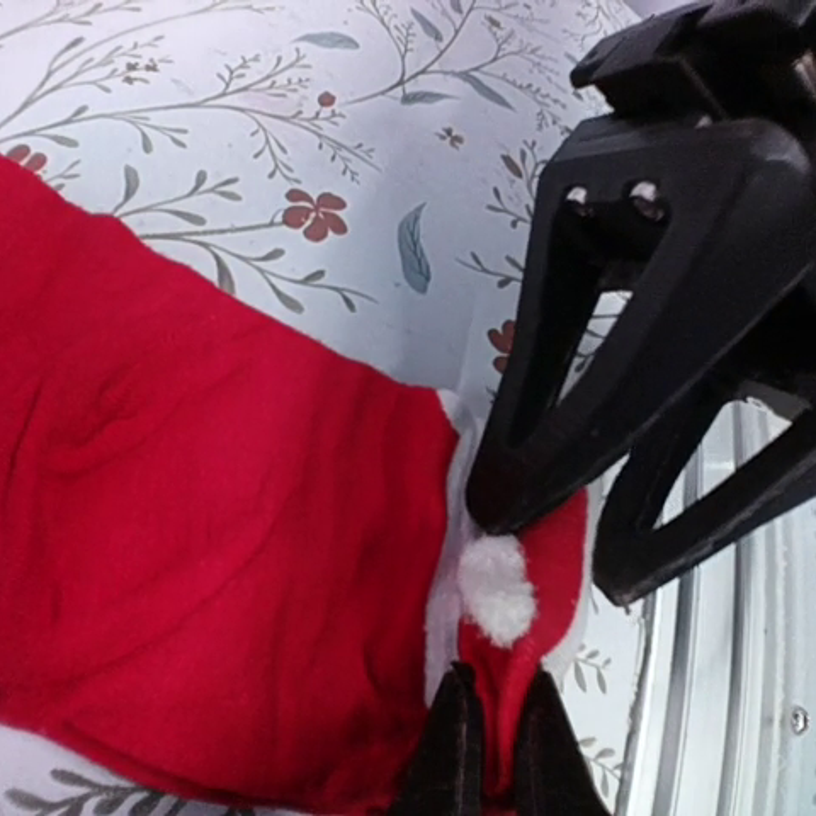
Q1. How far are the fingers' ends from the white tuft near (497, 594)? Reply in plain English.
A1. It's 0.026m.

